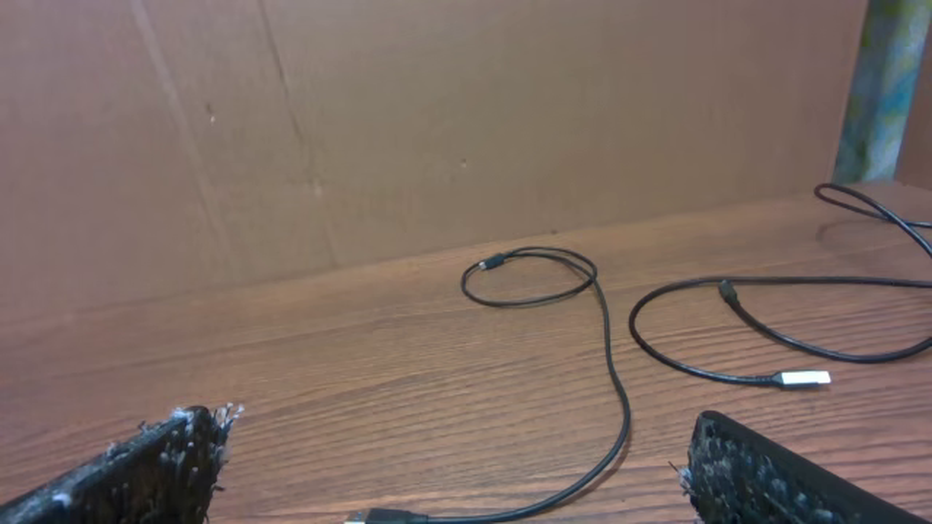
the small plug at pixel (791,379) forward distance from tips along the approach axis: 18.9 cm.
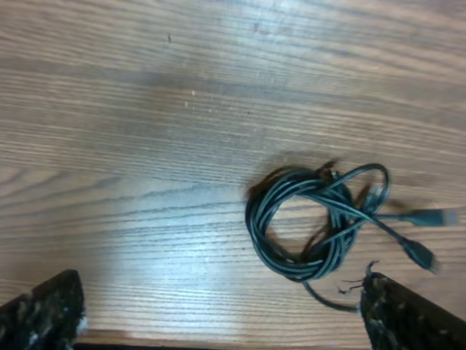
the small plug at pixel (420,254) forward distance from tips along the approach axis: 17.8 cm.
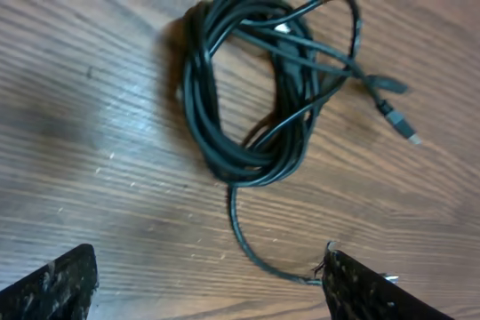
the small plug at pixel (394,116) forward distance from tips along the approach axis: 12.4 cm.
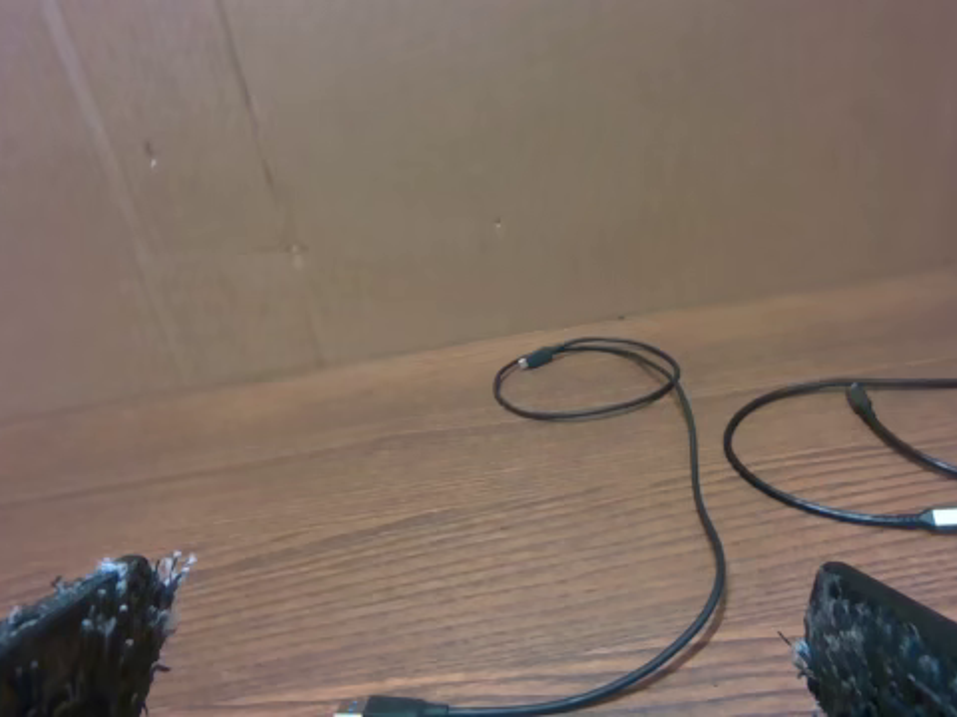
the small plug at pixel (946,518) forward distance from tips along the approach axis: 18.9 cm.
